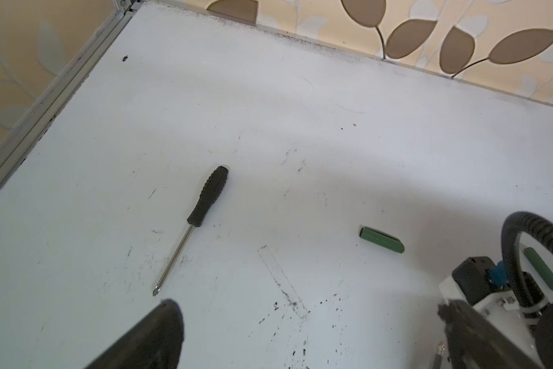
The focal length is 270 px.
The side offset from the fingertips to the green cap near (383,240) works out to 9 cm to the right.
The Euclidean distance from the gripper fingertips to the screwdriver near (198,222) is 25 cm.
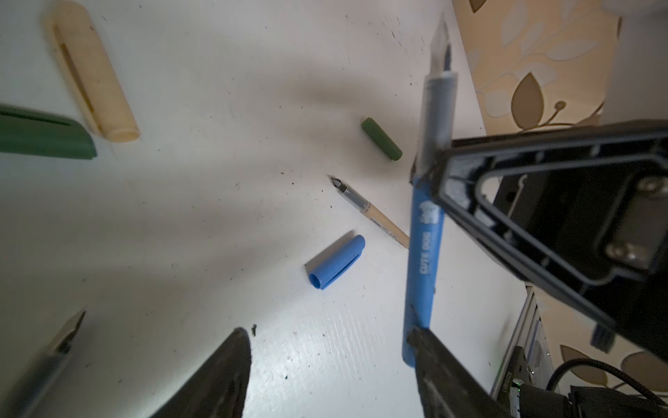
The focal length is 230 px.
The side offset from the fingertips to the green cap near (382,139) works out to 5 cm to the right.
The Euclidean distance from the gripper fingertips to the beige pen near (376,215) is 14 cm.
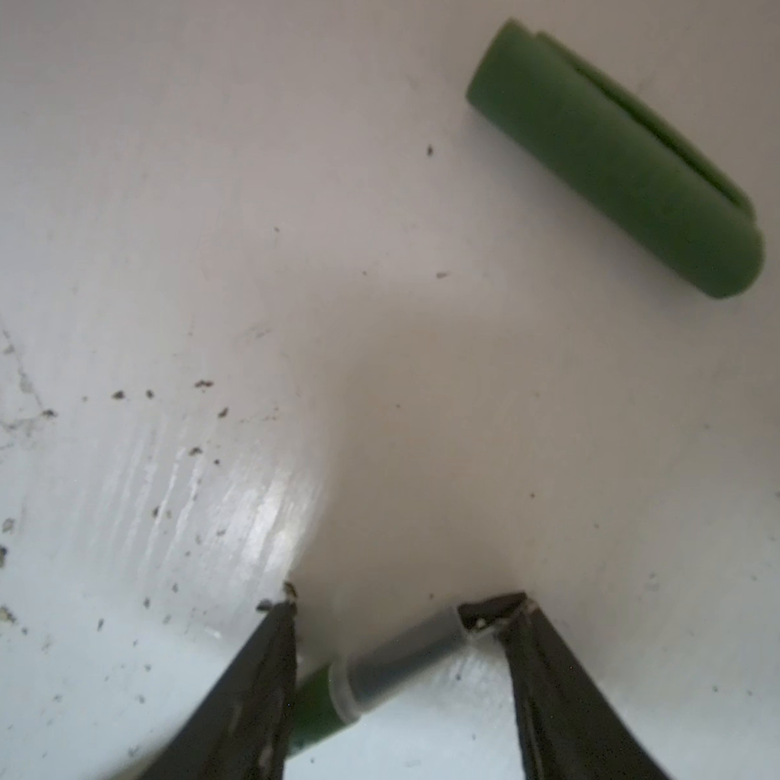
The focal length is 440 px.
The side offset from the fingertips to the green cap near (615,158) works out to 4 cm to the right.
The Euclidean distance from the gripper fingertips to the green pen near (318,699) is 2 cm.
